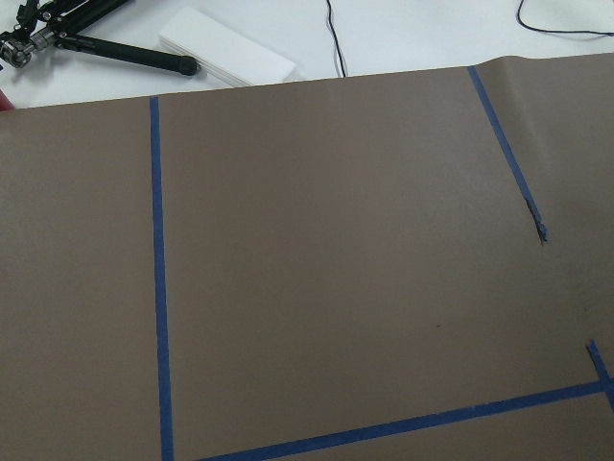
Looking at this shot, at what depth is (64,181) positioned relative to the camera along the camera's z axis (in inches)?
18.78

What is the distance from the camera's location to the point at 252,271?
0.446 metres

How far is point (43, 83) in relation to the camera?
65.5 centimetres

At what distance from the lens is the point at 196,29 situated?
2.239 ft

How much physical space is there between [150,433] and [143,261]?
6.25 inches

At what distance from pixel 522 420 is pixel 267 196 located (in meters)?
0.325

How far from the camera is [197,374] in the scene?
1.320ft

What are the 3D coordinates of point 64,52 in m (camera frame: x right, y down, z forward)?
(-0.370, -0.275, 0.677)

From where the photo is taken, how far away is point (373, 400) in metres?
0.400

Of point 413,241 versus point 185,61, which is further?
point 185,61

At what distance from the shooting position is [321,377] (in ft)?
1.333

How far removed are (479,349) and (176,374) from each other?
0.928 feet

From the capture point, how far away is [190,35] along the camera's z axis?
0.678 meters

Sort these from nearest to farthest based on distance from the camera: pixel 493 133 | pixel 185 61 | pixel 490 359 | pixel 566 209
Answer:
pixel 490 359 → pixel 566 209 → pixel 493 133 → pixel 185 61

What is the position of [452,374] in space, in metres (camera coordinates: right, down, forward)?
(0.134, 0.131, 0.413)

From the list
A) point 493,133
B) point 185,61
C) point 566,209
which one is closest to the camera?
point 566,209

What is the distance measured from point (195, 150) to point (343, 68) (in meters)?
0.320

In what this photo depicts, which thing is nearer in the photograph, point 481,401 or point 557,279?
point 481,401

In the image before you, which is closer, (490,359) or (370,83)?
(490,359)

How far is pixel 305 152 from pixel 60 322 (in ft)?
0.990

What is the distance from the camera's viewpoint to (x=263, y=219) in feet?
1.543

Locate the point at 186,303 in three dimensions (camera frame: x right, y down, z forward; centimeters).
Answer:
(-11.6, 6.7, 42.9)

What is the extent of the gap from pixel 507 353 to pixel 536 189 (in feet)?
0.637
